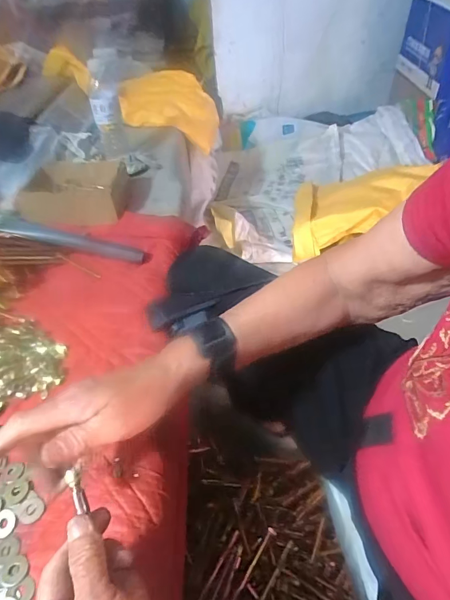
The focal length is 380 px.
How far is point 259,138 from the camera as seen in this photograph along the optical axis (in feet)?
5.790

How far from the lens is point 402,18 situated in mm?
1700

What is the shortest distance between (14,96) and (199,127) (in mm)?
535

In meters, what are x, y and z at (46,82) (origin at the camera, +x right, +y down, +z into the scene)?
(-0.527, -0.641, 1.078)

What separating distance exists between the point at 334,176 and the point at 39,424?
1.614 meters

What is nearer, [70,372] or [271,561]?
[70,372]

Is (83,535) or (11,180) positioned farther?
(11,180)

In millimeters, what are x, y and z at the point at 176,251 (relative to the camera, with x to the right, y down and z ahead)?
(-84, -84, 641)

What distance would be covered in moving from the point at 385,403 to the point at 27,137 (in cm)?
83.4

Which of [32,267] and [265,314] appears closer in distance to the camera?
[265,314]

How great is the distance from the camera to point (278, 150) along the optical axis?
1.602 metres

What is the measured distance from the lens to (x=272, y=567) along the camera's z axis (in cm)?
52.6

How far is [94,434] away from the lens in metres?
0.276

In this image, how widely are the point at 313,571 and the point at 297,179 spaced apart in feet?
4.465

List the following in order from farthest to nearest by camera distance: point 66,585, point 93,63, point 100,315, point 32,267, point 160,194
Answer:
point 93,63 → point 160,194 → point 32,267 → point 100,315 → point 66,585

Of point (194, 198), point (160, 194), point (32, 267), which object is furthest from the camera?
point (194, 198)

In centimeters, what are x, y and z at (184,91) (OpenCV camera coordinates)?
(-13.1, -65.7, 117.2)

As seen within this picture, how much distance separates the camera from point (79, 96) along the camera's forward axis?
3.311ft

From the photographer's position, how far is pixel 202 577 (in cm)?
52.2

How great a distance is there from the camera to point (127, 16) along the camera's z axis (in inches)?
71.13

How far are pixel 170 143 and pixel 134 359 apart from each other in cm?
82.3

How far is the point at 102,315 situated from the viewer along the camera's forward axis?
517 millimetres

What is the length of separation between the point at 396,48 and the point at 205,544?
2136 millimetres
